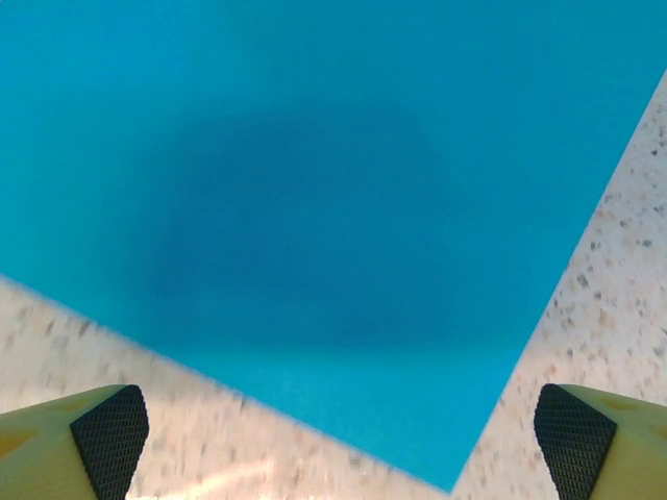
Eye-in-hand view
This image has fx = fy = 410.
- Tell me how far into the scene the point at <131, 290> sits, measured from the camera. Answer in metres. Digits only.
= 0.120
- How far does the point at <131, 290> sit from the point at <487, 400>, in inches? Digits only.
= 4.7
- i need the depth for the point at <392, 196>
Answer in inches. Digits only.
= 5.2
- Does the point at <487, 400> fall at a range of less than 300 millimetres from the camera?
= yes
